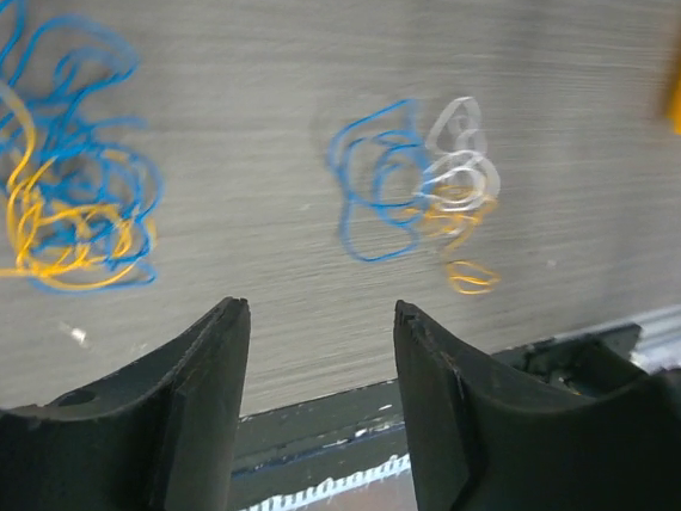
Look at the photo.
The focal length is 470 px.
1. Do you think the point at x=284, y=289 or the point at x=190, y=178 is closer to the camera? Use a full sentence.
Measured from the camera, the closer of the point at x=284, y=289 and the point at x=190, y=178 is the point at x=190, y=178.
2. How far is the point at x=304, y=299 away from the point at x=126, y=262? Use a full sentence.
Taking depth into account, the point at x=304, y=299 and the point at x=126, y=262 are 13.0cm apart.
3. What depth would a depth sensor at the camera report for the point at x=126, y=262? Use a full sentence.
The estimated depth of the point at x=126, y=262 from the camera is 28.5cm.
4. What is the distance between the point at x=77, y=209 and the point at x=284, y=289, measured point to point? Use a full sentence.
The point at x=77, y=209 and the point at x=284, y=289 sit about 14.7cm from each other.
